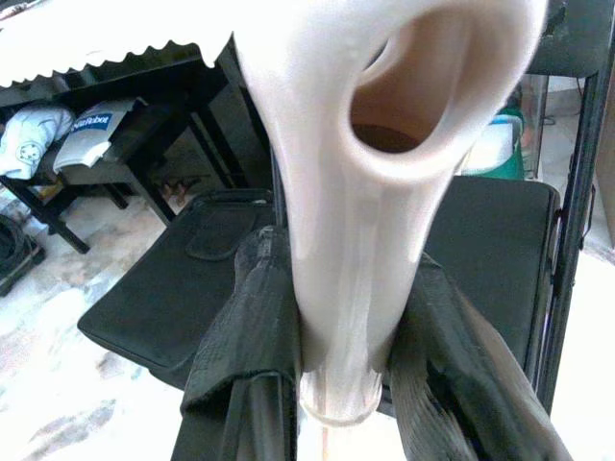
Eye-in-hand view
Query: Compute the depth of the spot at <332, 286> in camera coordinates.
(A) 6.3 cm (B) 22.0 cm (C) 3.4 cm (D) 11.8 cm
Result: A
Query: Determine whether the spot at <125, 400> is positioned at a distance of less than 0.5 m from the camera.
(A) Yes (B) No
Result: B
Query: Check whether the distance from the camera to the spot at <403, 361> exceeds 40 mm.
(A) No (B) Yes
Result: B
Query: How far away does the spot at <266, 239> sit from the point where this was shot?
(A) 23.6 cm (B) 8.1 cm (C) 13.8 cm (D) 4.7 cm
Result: B
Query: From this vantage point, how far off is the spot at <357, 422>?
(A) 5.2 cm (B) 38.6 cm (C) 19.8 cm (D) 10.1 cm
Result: D
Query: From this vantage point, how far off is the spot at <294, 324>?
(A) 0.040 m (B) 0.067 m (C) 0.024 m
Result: B
